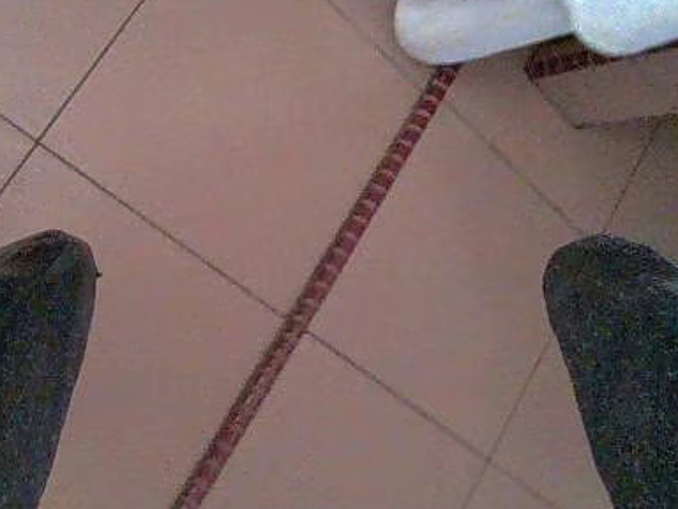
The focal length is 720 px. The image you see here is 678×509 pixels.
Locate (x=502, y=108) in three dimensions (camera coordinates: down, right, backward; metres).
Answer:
(-0.178, 0.197, -0.879)

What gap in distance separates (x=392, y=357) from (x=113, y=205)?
14.24 inches

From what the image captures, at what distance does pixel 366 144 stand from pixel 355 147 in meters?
0.014

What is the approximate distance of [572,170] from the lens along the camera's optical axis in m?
0.940

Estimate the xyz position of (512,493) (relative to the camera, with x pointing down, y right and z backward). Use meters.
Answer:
(0.297, 0.214, -0.922)

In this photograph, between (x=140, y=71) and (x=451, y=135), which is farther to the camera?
(x=451, y=135)

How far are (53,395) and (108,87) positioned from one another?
60.1 centimetres

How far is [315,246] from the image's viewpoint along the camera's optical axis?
752 mm

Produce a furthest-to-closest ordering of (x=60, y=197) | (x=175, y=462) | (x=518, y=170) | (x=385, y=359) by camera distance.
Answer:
(x=518, y=170), (x=385, y=359), (x=175, y=462), (x=60, y=197)

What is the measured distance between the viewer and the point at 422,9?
68.6 centimetres

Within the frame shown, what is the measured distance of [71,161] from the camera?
2.015 feet

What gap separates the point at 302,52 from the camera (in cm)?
73.4

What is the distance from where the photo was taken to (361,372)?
2.618 ft

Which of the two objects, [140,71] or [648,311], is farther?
[140,71]

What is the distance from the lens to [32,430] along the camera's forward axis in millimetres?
73

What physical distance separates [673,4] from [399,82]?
33.8cm

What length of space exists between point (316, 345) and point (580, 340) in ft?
2.230

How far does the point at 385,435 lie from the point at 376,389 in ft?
0.181

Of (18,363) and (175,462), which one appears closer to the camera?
(18,363)

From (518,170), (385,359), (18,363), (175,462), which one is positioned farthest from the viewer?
(518,170)

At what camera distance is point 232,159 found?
69.7cm

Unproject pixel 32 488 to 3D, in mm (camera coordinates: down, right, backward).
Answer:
(26, -34, -76)

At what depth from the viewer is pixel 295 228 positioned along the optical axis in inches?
29.05
